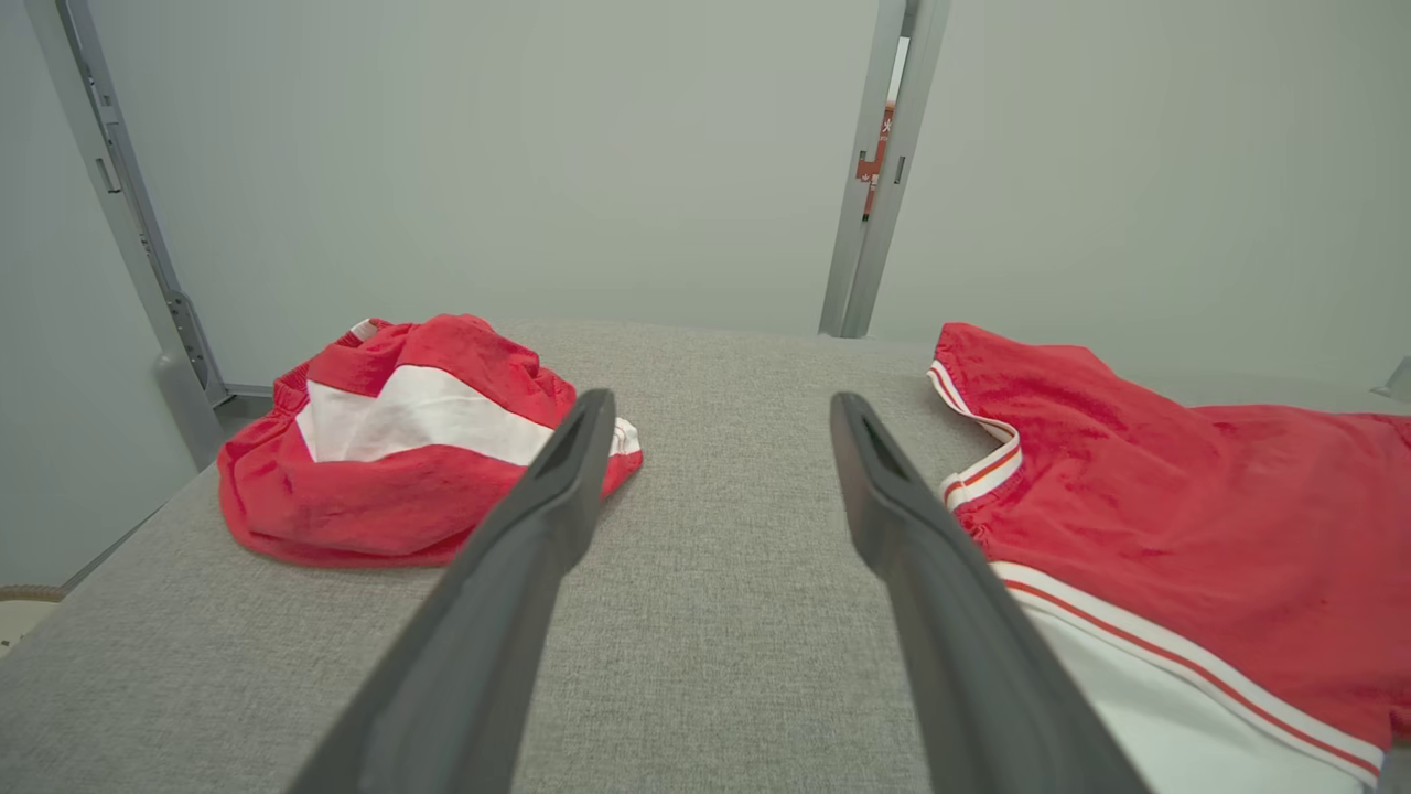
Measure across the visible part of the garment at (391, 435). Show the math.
Physical span ≈ 14.2 cm
Opposite edges: (292, 562), (483, 320)
Span in the image = √((483 - 292)² + (562 - 320)²) = 308 px
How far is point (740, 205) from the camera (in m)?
0.727
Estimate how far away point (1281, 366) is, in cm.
84.2
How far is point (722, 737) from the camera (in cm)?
19.2
